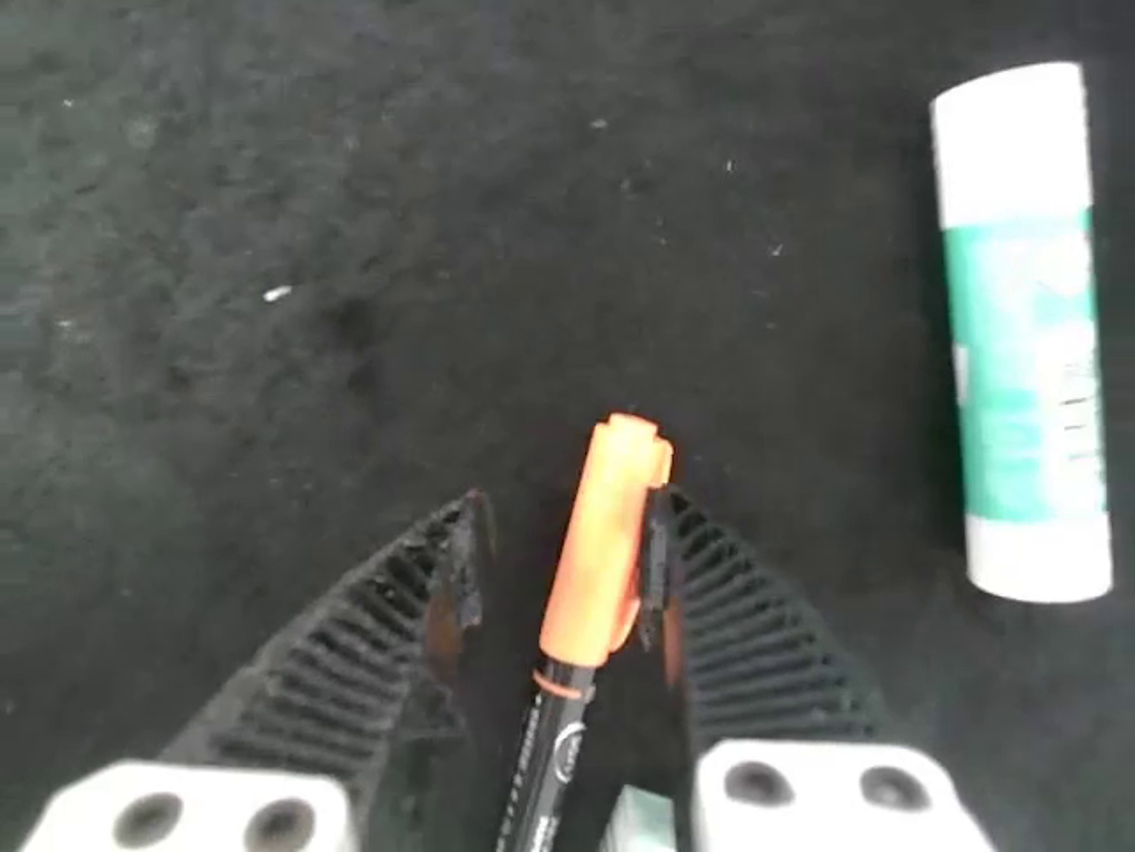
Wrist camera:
Q1. What's the camera's distance to the orange marker? Answer in a sentence.
A1. The camera's distance to the orange marker comes out to 134 millimeters.

Q2. What's the depth to the glue stick? Answer in a sentence.
A2. The distance between the lens and the glue stick is 126 millimeters.

Q3. What's your best estimate of how long the glue stick is? Answer in a sentence.
A3. The object referred to as the glue stick is roughly 84 millimeters long.

Q4. need distance the orange marker at column 594, row 551 to the glue stick at column 1020, row 329
Answer in a sentence.
A4. A straight line from the orange marker to the glue stick would be 76 millimeters long.

